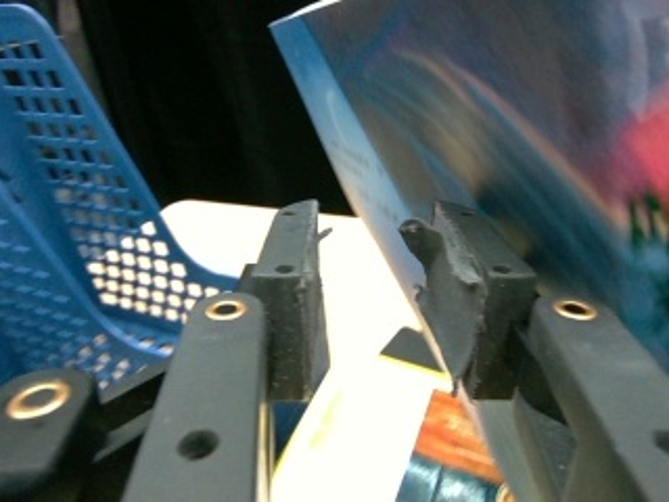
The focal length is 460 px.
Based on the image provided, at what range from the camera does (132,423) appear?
0.069m

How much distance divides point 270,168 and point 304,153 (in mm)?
148

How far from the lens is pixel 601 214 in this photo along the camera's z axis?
3.78 inches

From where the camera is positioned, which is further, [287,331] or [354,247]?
[354,247]

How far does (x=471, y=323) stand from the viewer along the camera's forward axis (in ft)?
0.285

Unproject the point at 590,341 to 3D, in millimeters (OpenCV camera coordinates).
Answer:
(38, 13, 66)

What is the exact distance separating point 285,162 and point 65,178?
1.037 metres

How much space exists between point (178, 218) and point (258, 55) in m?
0.768

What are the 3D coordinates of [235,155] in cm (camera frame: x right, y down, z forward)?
(-31.9, -30.7, 147.0)

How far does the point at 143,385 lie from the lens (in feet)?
0.238

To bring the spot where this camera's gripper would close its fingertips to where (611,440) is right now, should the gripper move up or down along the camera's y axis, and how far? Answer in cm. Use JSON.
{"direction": "down", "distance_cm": 1.9}

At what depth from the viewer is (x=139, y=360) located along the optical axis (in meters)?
0.296

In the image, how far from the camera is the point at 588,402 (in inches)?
2.16

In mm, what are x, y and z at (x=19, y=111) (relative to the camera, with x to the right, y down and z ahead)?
(-233, -103, 339)

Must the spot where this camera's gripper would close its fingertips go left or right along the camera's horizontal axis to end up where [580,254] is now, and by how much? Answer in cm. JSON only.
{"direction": "right", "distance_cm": 4.6}

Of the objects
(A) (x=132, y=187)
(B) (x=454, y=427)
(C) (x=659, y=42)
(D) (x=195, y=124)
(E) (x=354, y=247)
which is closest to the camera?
(C) (x=659, y=42)

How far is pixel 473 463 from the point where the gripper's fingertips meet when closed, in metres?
0.183

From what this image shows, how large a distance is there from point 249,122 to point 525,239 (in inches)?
52.53

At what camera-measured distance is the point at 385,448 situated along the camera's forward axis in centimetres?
25.2

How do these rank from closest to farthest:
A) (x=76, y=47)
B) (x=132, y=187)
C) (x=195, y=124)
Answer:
(x=132, y=187) → (x=76, y=47) → (x=195, y=124)

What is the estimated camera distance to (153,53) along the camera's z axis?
4.429ft

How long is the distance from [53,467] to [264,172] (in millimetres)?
1437

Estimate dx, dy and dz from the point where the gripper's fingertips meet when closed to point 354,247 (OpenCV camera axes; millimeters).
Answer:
(11, -6, 417)

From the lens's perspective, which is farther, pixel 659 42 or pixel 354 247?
pixel 354 247

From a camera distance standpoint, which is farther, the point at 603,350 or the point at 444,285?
the point at 444,285

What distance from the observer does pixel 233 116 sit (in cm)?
138.0

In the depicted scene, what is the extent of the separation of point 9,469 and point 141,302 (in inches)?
15.24
